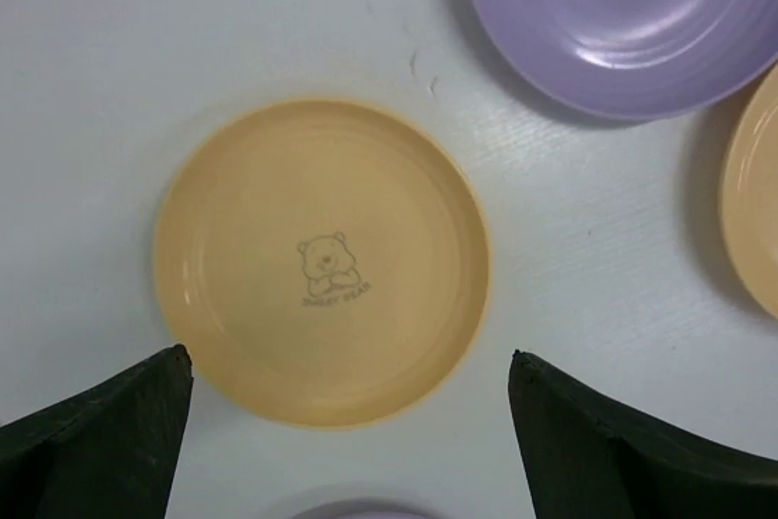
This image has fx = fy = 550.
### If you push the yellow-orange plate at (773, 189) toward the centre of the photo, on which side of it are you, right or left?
right

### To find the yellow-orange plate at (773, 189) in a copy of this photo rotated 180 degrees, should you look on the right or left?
left

